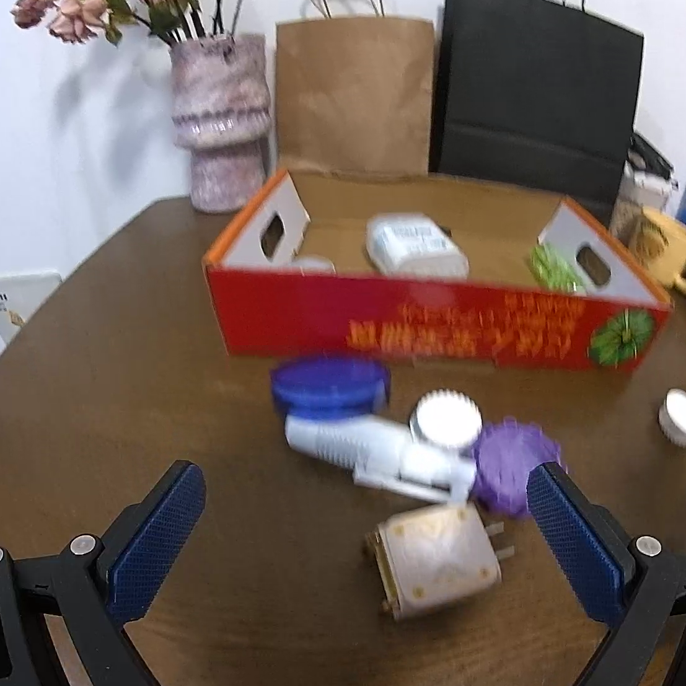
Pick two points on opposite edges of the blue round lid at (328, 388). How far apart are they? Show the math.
Real span ≈ 6.1 cm
Edge pixels: (271, 388), (389, 388)
Span in the image = 389 - 271 = 118 px
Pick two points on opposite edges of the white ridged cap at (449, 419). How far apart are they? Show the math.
Real span ≈ 3.7 cm
Edge pixels: (415, 408), (480, 430)
Span in the image = √((480 - 415)² + (430 - 408)²) = 69 px
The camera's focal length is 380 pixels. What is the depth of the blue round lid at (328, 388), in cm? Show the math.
Depth = focal length × real span / span in the image = 380 × 6.1 / 118 = 19.6 cm
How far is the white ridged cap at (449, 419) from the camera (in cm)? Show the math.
Depth = focal length × real span / span in the image = 380 × 3.7 / 69 = 20.4 cm
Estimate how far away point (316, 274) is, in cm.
20.6
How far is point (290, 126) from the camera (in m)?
0.43
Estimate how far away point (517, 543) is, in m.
0.16
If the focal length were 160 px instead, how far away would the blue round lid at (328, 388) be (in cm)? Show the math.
Depth = focal length × real span / span in the image = 160 × 6.1 / 118 = 8.3 cm
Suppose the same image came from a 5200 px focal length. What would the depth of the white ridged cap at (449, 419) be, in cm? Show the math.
Depth = focal length × real span / span in the image = 5200 × 3.7 / 69 = 278.8 cm
